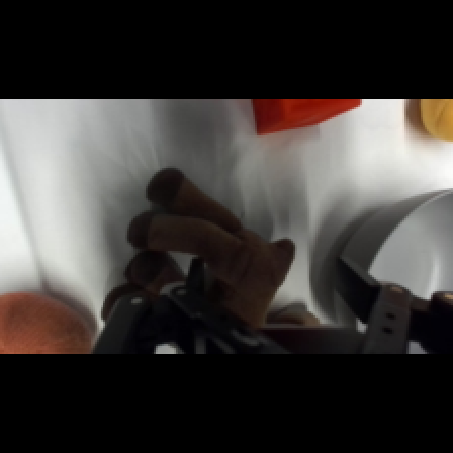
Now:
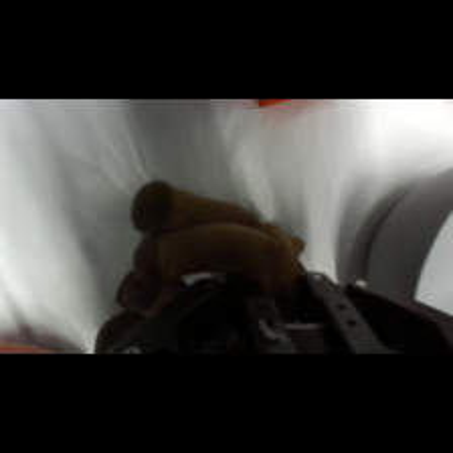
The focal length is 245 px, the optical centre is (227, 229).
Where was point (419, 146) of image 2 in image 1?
[388, 179]
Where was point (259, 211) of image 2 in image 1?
[246, 219]
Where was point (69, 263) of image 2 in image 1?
[92, 240]
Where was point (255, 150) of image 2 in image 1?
[250, 168]
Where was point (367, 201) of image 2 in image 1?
[341, 219]
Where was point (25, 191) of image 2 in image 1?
[68, 179]
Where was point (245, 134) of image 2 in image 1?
[243, 154]
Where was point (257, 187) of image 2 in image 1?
[249, 197]
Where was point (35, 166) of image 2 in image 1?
[79, 161]
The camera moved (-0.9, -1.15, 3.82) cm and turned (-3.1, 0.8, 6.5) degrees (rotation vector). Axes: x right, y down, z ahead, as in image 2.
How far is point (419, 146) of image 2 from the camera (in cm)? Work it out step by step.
Match in image 1: (388, 179)
Lens distortion: small
Corrected for the turn = (388, 179) rotated by (3.1, -0.8, -6.5) degrees = (378, 148)
Shift in x = 378 - 419 = -41 px
Pixels from centre = 378 - 227 = 151 px
Depth = (focal length · move right - pixels from centre · move ahead) / shift = (245 · (-0.9) - 151 · 3.82) / (-41) = (-220.5 - 576.82) / (-41) = -797.32 / (-41) = 19.4 cm
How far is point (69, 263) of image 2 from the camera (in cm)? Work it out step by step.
Match in image 1: (92, 240)
Lens distortion: small
Corrected for the turn = (92, 240) rotated by (3.1, -0.8, -6.5) degrees = (89, 242)
Shift in y = 242 - 263 = -21 px
Pixels from centre = 242 - 229 = 13 px
Depth = (focal length · move down - pixels from centre · move ahead) / shift = (245 · (-1.15) - 13 · 3.82) / (-21) = (-281.75 - 49.66) / (-21) = -331.41 / (-21) = 15.8 cm
